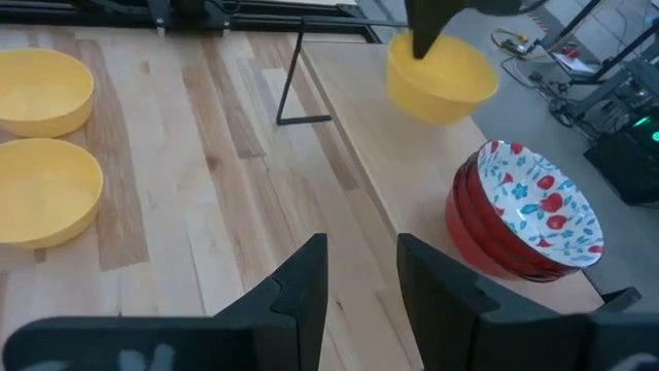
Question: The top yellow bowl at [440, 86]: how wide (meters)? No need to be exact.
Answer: 0.12 meters

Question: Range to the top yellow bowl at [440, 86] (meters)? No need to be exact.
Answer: 0.39 meters

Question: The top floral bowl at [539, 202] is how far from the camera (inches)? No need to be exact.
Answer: 12 inches

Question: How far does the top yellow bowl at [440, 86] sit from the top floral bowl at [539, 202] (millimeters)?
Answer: 168 millimeters

